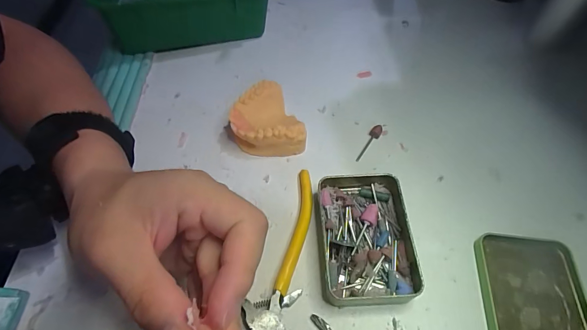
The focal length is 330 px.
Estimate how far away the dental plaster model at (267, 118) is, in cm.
30.7
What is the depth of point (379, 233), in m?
0.24
